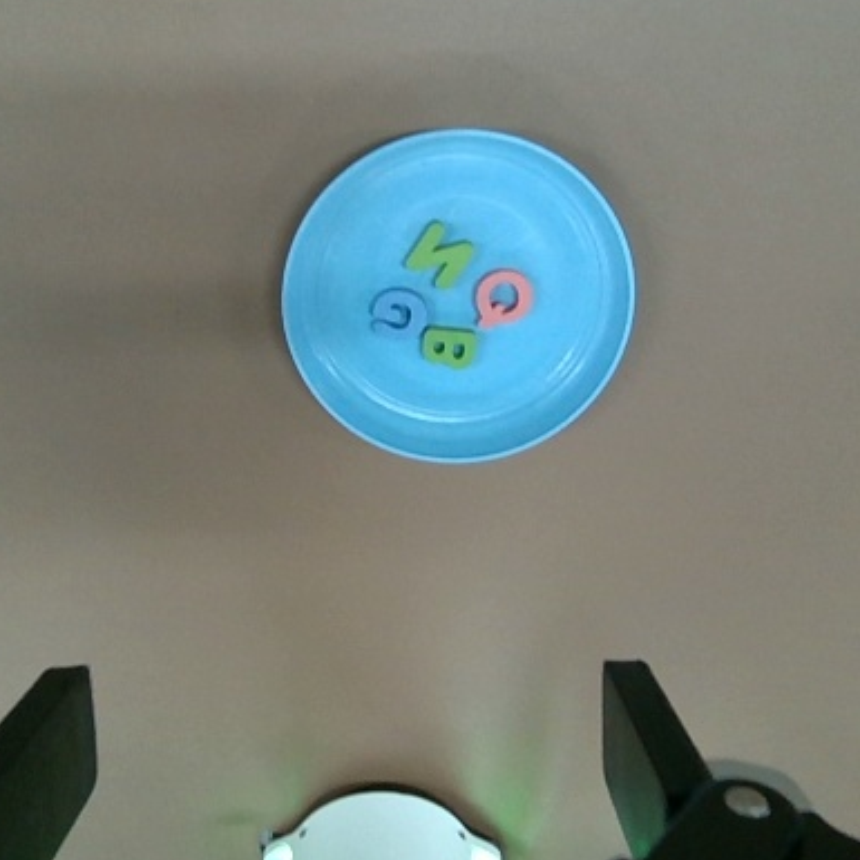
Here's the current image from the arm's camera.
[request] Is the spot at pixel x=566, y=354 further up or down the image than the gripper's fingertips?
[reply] up
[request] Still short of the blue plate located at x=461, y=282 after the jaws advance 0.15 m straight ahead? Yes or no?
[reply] yes
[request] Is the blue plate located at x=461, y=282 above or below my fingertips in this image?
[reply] above
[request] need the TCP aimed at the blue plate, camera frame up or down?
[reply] up
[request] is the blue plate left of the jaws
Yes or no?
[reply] no
